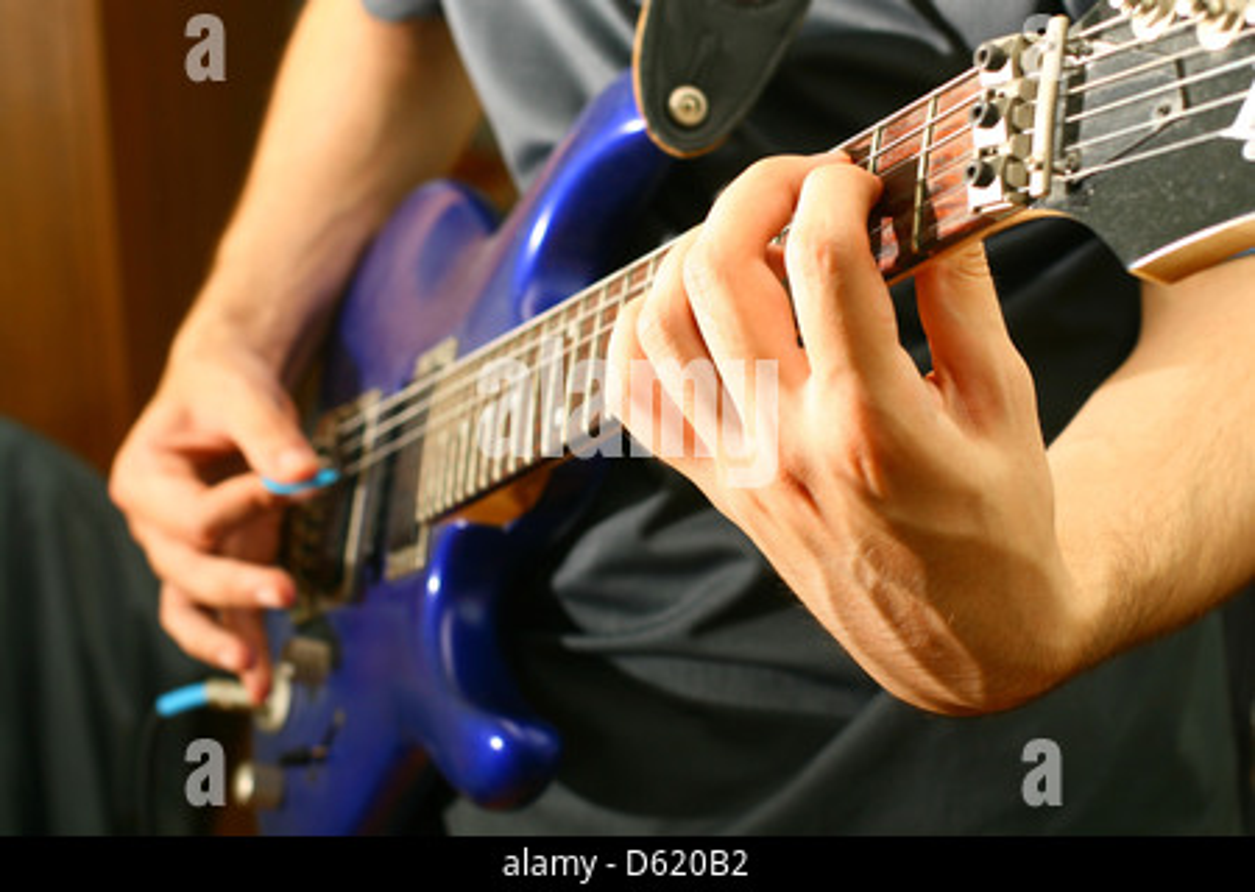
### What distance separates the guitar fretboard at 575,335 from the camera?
90.9cm

